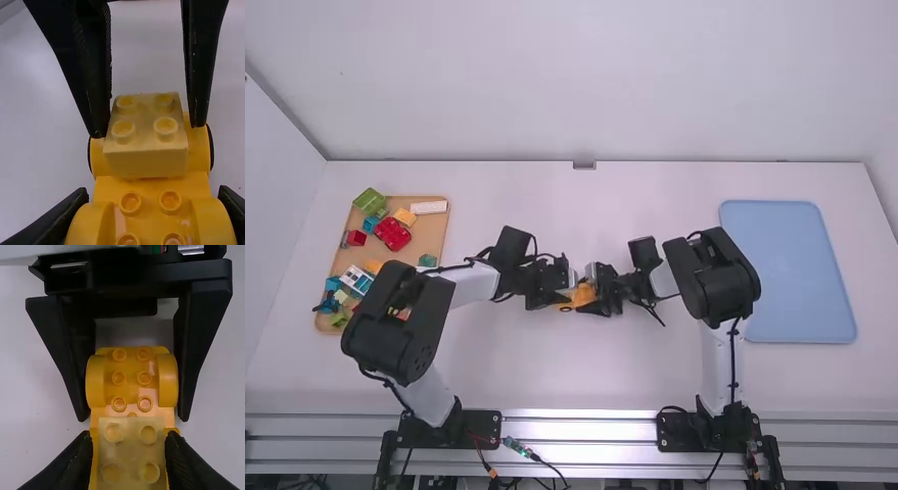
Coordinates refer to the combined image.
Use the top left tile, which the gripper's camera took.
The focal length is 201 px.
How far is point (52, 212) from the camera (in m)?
0.07
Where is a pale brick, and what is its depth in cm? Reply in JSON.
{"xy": [145, 157], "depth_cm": 7.9}
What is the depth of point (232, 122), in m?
0.14
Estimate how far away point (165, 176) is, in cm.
8.9
